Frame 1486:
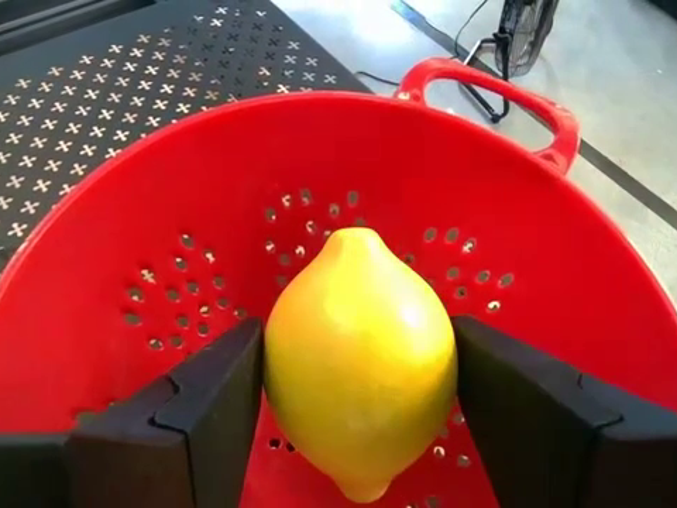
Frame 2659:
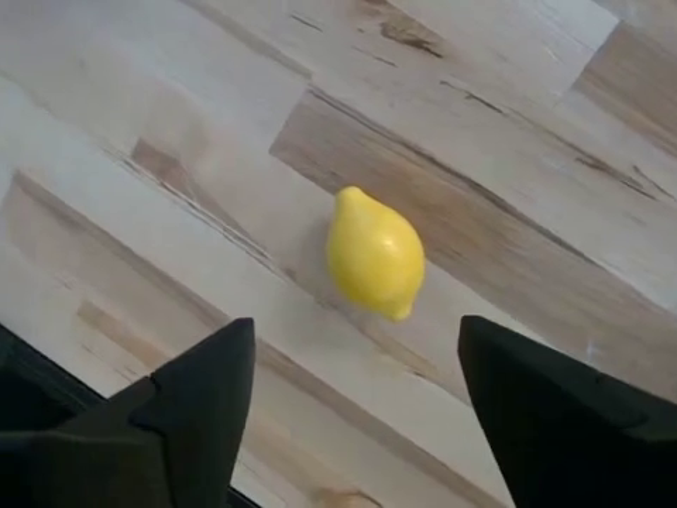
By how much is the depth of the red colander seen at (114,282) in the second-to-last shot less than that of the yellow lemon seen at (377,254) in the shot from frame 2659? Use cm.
7.6 cm

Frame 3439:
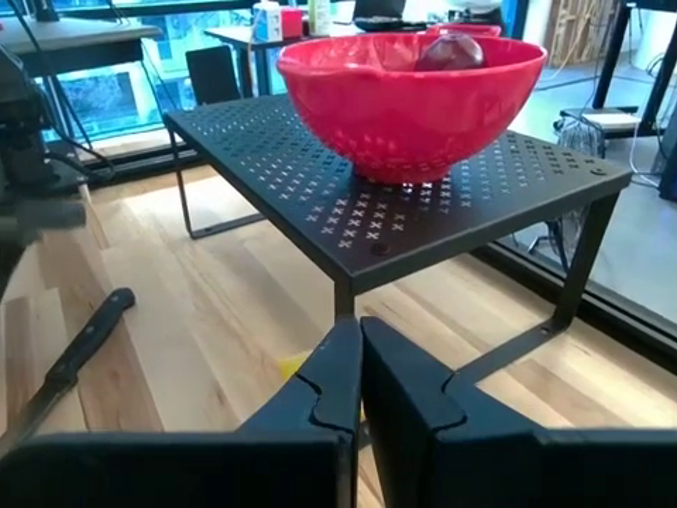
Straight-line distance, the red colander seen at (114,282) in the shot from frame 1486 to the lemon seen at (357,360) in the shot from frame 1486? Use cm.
7.3 cm

